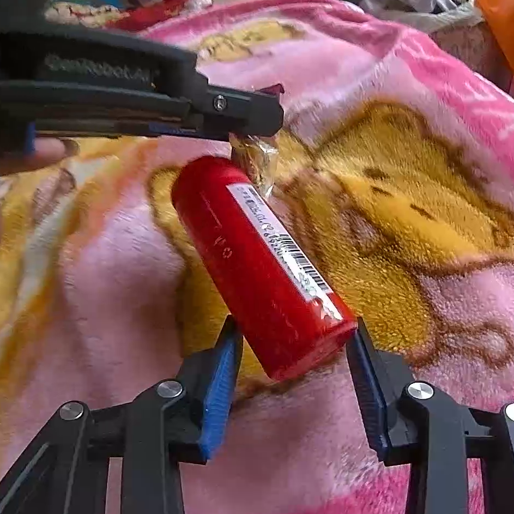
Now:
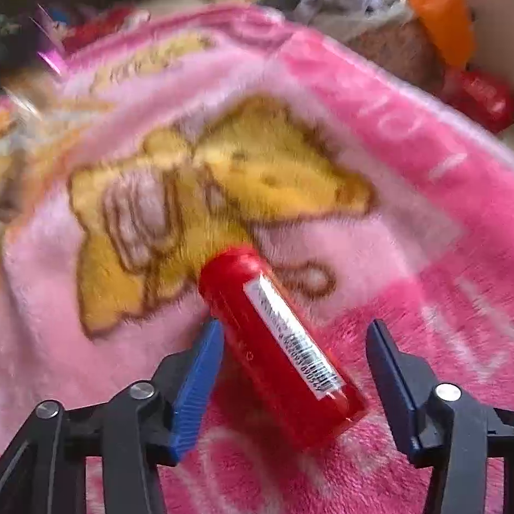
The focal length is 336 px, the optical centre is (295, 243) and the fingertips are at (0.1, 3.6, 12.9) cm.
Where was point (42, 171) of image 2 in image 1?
[110, 170]
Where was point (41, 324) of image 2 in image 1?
[116, 381]
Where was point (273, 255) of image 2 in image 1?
[448, 313]
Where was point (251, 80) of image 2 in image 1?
[370, 80]
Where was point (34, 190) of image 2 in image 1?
[101, 193]
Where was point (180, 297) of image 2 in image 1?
[331, 361]
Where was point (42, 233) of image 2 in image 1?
[116, 253]
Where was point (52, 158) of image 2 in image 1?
[124, 153]
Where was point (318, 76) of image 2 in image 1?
[446, 84]
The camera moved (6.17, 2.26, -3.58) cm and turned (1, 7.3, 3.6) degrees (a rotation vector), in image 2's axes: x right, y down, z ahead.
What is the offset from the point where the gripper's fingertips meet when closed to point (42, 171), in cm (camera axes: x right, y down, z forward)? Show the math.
Same point in image 1: (110, 170)
Lens distortion: too large to triangulate
Depth by eye ≈ 21.5 cm
Right of the camera ≈ -21.1 cm
Down from the camera ≈ -6.0 cm
From the fingertips = (right, down, depth) - fingertips = (-21.1, -6.0, 21.5) - (0.1, 3.6, 12.9) = (-21.2, -9.6, 8.6) cm
Would closing now pinch that exact spot? no
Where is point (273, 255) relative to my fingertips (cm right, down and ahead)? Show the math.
Same point in image 1: (448, 313)
Lens distortion: too large to triangulate
Depth by eye ≈ 17.5 cm
Right of the camera = (x - centre x) × depth / focal length = (273 - 295) × 17.5 / 336 = -1.1 cm
Down from the camera = (y - centre y) × depth / focal length = (255 - 243) × 17.5 / 336 = 0.6 cm
From the fingertips = (right, down, depth) - fingertips = (-1.1, 0.6, 17.5) - (0.1, 3.6, 12.9) = (-1.2, -3.0, 4.6) cm
Would closing now pinch that exact spot? no
